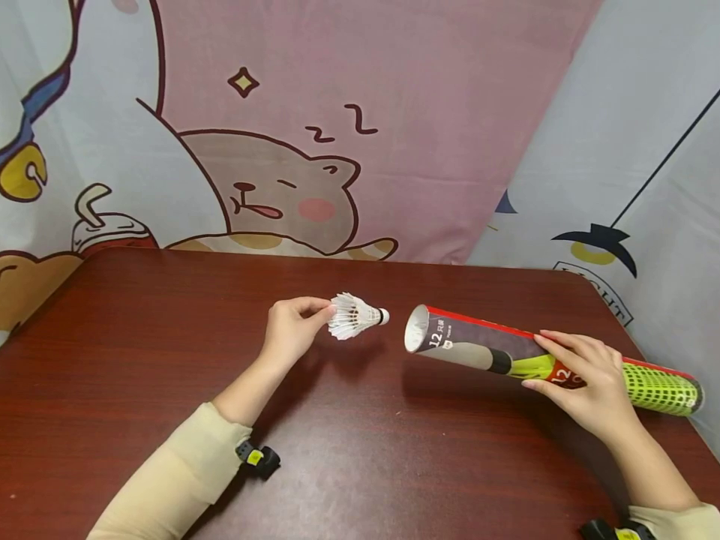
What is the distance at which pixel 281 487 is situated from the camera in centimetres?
40.0

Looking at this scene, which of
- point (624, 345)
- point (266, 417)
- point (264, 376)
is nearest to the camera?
point (264, 376)

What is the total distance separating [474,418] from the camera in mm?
478

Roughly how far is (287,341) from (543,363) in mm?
306

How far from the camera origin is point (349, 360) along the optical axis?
0.537m

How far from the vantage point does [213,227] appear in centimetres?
66.7

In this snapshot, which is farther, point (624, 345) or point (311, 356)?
point (624, 345)

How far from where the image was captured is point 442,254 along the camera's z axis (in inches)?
28.15

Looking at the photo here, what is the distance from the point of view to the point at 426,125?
0.513m

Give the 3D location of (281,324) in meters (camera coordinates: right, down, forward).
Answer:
(-0.095, 0.073, 0.425)

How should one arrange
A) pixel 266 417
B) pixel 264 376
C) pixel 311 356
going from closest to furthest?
pixel 264 376 → pixel 266 417 → pixel 311 356

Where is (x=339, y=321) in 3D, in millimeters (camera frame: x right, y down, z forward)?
(-29, 79, 485)

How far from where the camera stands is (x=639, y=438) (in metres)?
0.373

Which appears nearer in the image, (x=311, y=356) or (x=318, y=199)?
(x=311, y=356)

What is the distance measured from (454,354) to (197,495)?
308 millimetres

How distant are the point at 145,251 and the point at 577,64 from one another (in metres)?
0.793

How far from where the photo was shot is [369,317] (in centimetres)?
46.2

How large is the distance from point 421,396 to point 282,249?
1.329 feet

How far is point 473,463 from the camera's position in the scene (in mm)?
436

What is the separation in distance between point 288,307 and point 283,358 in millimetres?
69

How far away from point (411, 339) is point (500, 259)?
1.246 ft

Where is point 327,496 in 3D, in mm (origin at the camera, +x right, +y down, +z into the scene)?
(-37, 283, 395)

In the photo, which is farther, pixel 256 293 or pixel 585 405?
pixel 256 293
